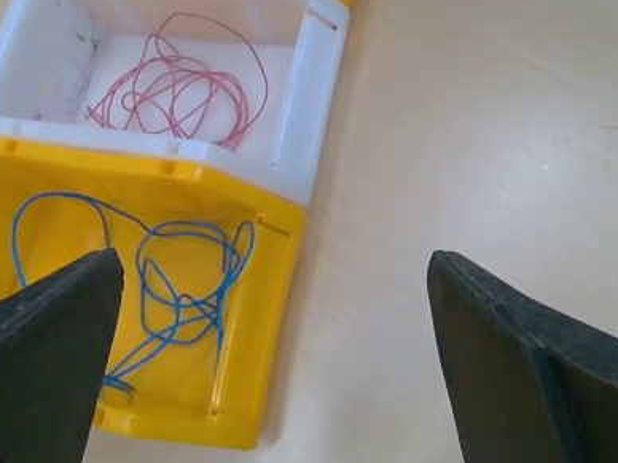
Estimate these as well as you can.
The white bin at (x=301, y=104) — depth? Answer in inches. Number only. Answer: 12.8
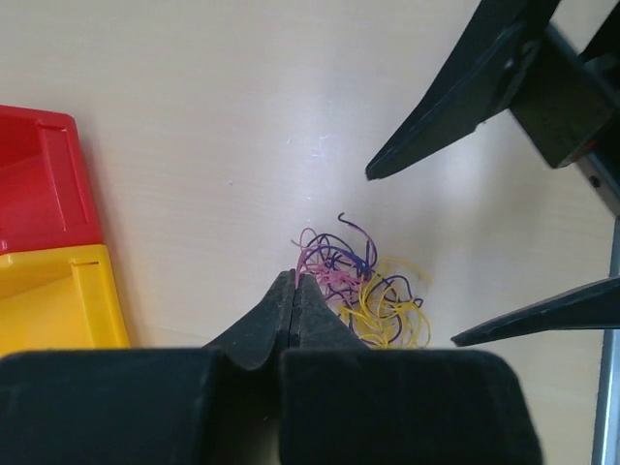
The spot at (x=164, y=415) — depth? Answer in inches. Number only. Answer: 1.2
